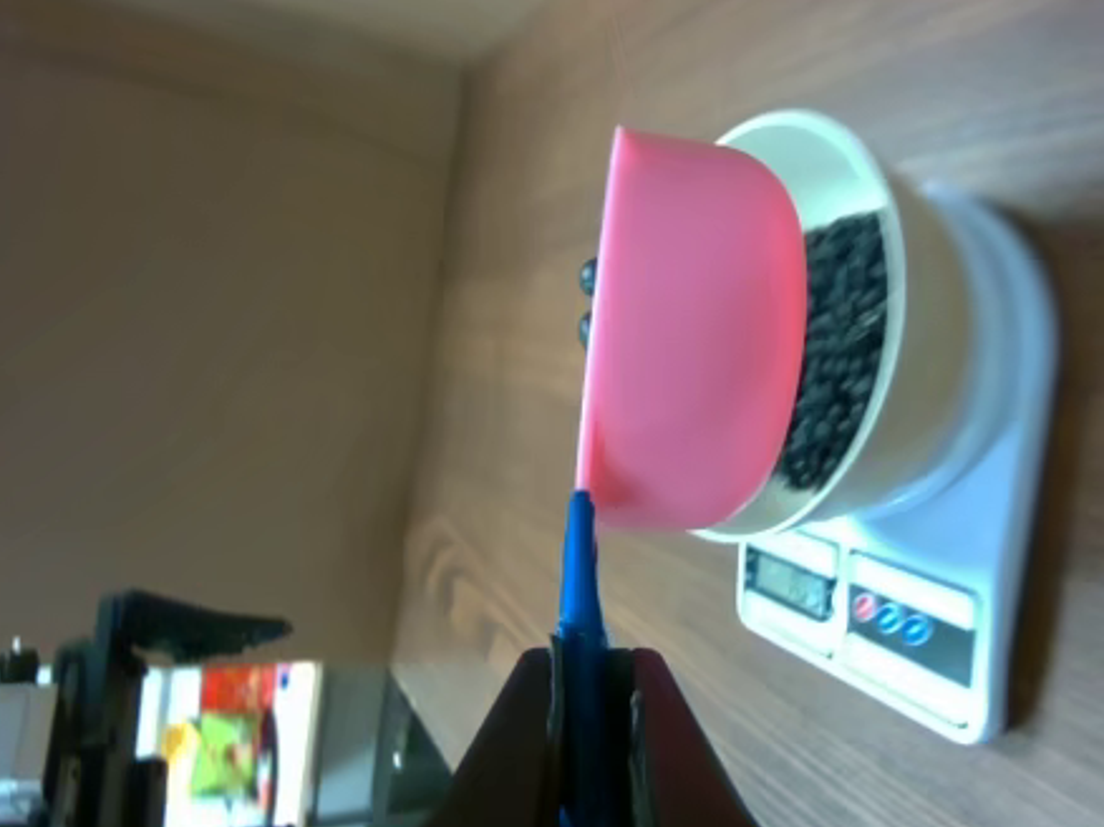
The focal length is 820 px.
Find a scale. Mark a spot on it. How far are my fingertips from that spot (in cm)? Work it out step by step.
Where the fingertips would meet: pixel (594, 689), depth ≈ 9.5 cm
Scale: pixel (883, 588), depth ≈ 34.7 cm
Ahead = object depth - fingertip depth = 34.7 - 9.5 = 25.2 cm
Right of the fingertips ≈ 12.2 cm
Down from the fingertips ≈ 5.0 cm
Total distance = sqrt(ahead^2 + right^2 + down^2) = sqrt(25.2^2 + 12.2^2 + 5.0^2) = 28.4 cm
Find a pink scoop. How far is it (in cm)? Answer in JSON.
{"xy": [701, 457], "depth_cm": 13.2}
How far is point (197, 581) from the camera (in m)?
0.972
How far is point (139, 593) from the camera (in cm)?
39.4
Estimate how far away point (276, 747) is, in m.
2.344
